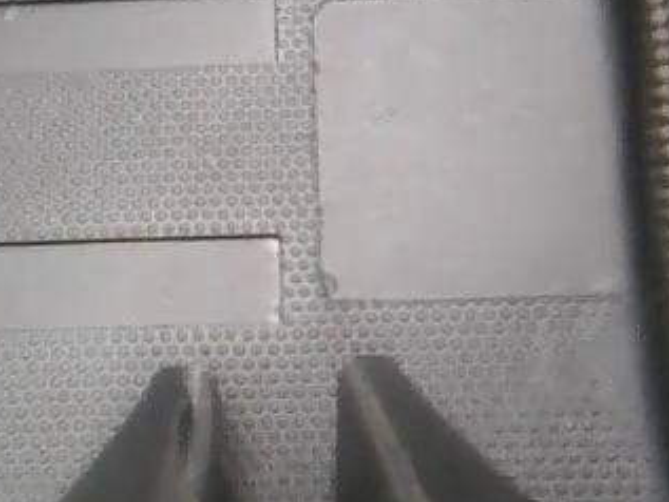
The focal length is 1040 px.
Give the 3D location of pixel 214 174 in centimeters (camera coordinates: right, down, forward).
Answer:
(-1.6, -1.0, 13.6)

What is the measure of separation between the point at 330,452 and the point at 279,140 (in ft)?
0.135

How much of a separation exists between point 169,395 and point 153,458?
14 mm

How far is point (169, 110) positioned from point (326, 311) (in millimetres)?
35

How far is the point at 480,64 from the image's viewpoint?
13.8cm

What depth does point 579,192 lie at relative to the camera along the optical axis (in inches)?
5.23

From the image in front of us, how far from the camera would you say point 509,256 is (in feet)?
0.429

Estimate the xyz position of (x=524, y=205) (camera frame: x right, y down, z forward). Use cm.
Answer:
(2.4, -0.6, 13.3)

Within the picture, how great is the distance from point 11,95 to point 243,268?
0.137 ft

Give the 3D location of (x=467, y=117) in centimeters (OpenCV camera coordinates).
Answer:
(1.7, -1.8, 13.6)

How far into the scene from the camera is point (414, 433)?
9.6cm

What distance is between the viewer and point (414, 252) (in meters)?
0.131

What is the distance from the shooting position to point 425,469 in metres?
0.090

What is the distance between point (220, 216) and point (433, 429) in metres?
0.048

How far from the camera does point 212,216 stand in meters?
0.134

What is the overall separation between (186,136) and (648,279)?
0.201 feet

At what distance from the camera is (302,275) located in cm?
13.1

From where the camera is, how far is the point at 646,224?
0.131m
